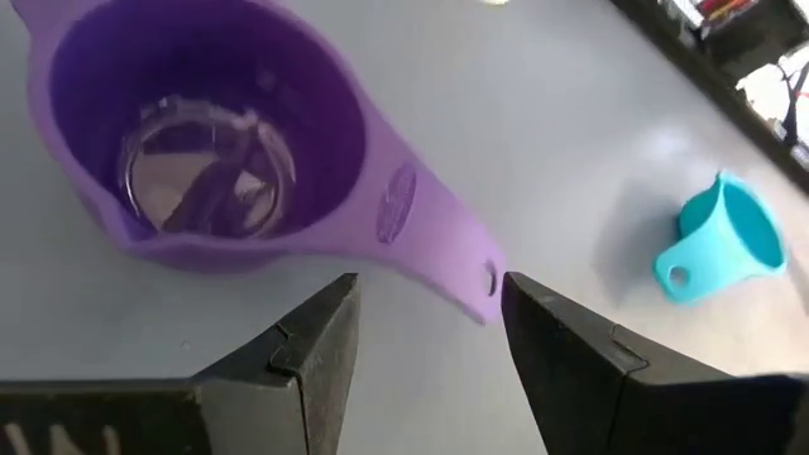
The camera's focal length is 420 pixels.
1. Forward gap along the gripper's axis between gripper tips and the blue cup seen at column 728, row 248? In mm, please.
Roughly 104 millimetres ahead of the tips.
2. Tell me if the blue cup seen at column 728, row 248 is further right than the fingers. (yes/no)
Yes.
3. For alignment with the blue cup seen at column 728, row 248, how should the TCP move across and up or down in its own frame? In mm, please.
Move the gripper 162 millimetres to the right and 30 millimetres down.
